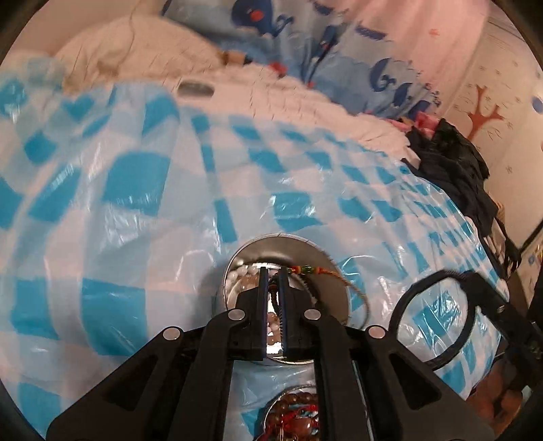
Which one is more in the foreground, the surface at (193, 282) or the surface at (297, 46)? The surface at (193, 282).
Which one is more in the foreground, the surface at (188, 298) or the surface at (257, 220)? The surface at (188, 298).
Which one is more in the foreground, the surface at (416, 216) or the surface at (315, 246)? The surface at (315, 246).
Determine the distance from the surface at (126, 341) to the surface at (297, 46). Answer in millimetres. 1082 mm.
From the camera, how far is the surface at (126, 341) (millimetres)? 99 mm.
